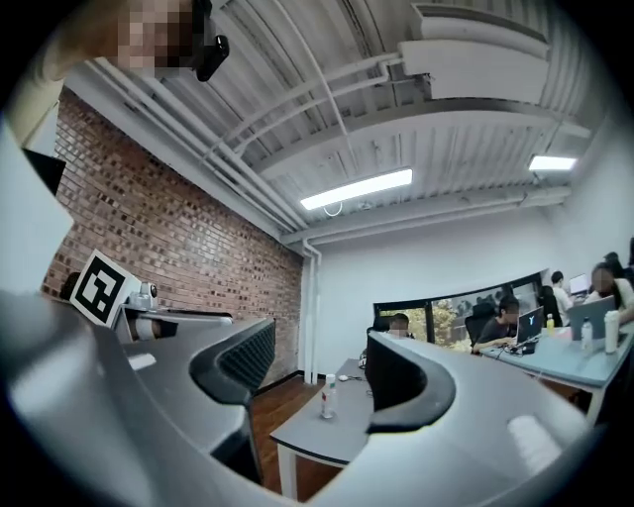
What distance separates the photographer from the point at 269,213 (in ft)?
6.816

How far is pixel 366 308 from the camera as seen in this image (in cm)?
228.2

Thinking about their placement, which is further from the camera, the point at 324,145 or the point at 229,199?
the point at 229,199

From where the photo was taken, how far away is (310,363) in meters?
2.021

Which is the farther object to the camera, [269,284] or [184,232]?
[269,284]

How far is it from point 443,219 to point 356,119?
174.5 cm

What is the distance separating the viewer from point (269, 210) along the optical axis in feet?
6.781

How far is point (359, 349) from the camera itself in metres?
2.064

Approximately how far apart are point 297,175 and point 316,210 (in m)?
0.804

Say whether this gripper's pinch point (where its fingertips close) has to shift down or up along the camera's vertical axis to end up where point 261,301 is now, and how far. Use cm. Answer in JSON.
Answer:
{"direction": "down", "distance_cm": 65.3}

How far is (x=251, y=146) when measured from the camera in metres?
1.419

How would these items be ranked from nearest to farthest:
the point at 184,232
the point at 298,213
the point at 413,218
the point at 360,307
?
the point at 184,232 → the point at 413,218 → the point at 360,307 → the point at 298,213

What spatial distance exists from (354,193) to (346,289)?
1.679 meters

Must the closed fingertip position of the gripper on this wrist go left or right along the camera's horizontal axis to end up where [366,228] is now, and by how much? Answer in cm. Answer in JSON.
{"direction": "right", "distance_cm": 69.5}

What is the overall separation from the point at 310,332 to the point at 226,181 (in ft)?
7.934

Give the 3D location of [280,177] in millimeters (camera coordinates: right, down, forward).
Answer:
(-556, -984, 1879)

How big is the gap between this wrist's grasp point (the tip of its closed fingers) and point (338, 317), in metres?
2.546

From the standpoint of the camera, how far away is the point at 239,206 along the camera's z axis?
174.2 cm

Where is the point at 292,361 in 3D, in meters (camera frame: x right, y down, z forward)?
(-0.494, 1.935, 2.172)

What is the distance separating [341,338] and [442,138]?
3.133 m

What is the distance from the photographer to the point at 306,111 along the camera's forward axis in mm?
1112

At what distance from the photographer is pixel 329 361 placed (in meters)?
2.121

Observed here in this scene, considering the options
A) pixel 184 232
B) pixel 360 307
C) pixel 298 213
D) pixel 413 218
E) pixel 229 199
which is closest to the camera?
pixel 184 232

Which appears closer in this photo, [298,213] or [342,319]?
[342,319]

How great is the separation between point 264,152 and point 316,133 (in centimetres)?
67.8

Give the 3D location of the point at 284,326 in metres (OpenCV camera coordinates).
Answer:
(-0.590, 1.237, 2.196)

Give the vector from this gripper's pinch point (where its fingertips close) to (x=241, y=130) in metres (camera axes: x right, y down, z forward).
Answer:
(-0.691, -1.092, 0.885)
